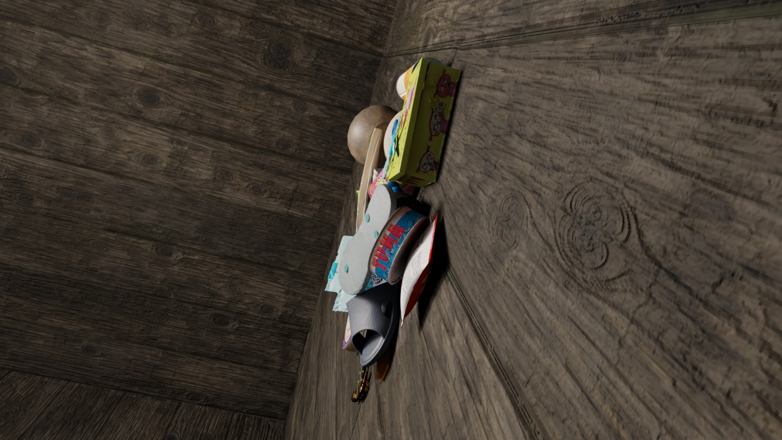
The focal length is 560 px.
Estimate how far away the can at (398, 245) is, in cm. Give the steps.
Edges: (414, 210), (380, 278)
Actual span across the line of sight ≈ 12.9 cm
Span in the image = sqrt((414 - 380)^2 + (278 - 210)^2) = 76 px
Depth = focal length * actual span / span in the image = 560 * 12.9 / 76 = 95.1 cm
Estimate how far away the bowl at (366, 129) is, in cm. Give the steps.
Edges: (376, 104), (361, 164)
Actual span across the line of sight ≈ 15.6 cm
Span in the image = sqrt((376 - 361)^2 + (164 - 104)^2) = 62 px
Depth = focal length * actual span / span in the image = 560 * 15.6 / 62 = 140.9 cm
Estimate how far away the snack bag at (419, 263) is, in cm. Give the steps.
Edges: (430, 224), (401, 325)
Actual span across the line of sight ≈ 17.0 cm
Span in the image = sqrt((430 - 401)^2 + (325 - 224)^2) = 105 px
Depth = focal length * actual span / span in the image = 560 * 17.0 / 105 = 90.7 cm
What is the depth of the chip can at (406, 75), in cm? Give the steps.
Edges: (398, 96), (437, 59)
Actual span across the line of sight ≈ 12.0 cm
Span in the image = sqrt((437 - 398)^2 + (96 - 59)^2) = 54 px
Depth = focal length * actual span / span in the image = 560 * 12.0 / 54 = 124.4 cm
